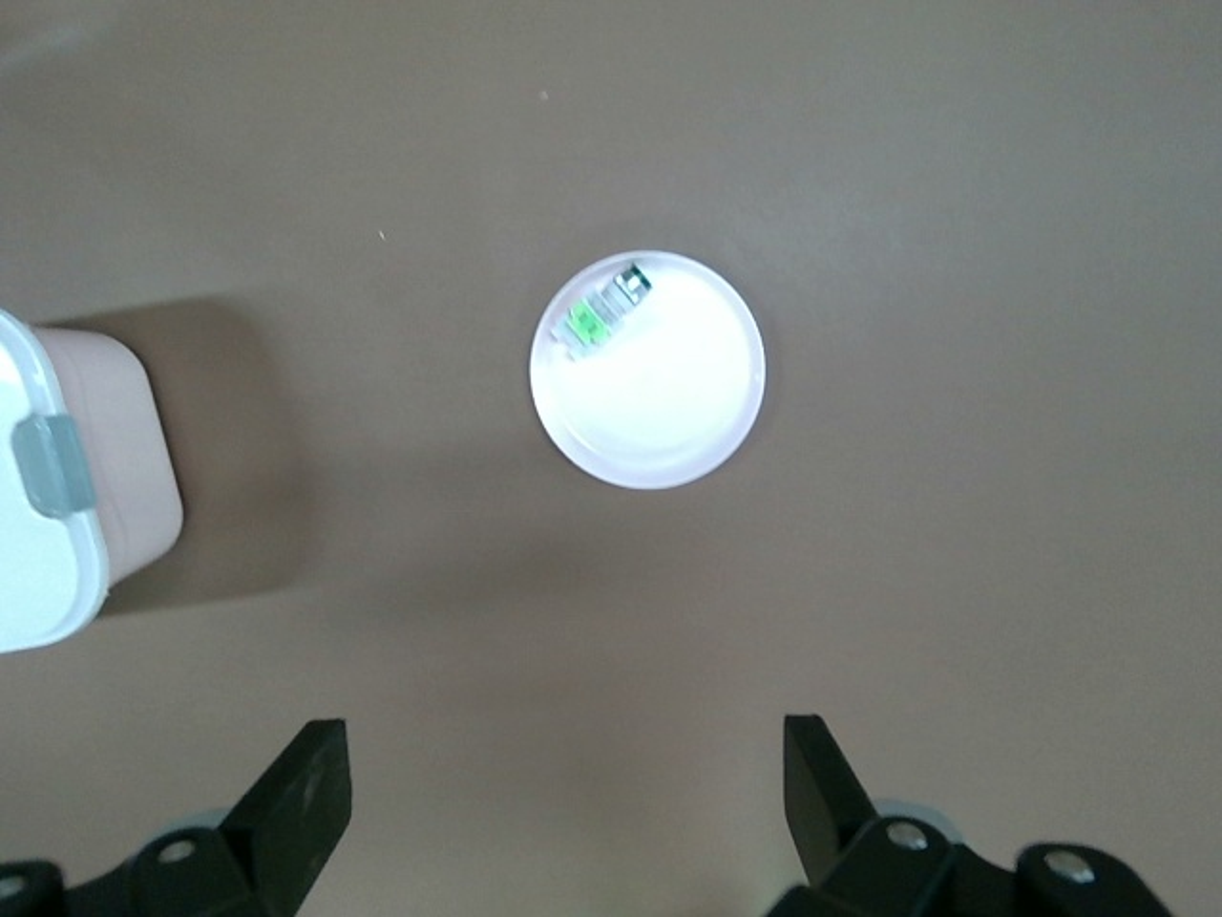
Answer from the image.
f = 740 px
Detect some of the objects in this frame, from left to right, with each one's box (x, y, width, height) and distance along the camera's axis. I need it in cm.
- white plastic container: [0, 309, 183, 342], 48.9 cm
- white round plate: [531, 250, 235, 239], 59.8 cm
- small glass vial: [552, 264, 101, 95], 56.6 cm

